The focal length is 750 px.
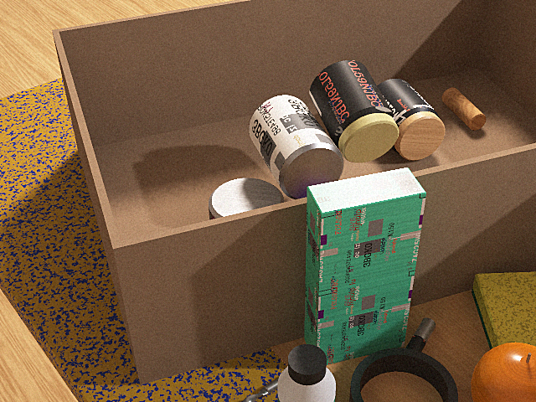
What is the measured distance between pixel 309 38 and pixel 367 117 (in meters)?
0.255

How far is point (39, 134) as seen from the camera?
1015mm

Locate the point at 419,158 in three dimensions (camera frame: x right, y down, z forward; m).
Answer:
(0.189, -0.053, 0.941)

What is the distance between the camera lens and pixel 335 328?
2.209 ft

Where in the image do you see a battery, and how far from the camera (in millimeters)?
[421, 335], 711 millimeters

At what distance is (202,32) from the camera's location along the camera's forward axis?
937mm

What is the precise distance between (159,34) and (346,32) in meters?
0.254

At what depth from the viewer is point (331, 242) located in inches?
23.81

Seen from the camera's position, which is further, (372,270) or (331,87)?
(331,87)

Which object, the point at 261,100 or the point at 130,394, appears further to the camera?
the point at 261,100

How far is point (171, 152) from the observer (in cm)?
97.2

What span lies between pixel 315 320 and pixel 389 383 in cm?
9.3

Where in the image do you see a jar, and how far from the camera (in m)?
(353,111), 0.784 m

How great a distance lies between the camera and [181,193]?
90.5cm

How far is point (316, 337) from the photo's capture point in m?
0.675

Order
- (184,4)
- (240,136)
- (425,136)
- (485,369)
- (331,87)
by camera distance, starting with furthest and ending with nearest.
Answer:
(184,4) → (240,136) → (425,136) → (331,87) → (485,369)

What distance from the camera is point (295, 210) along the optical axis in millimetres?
625

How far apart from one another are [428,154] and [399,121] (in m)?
0.061

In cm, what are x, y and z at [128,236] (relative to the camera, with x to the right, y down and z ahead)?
(-15.7, 4.0, 84.6)
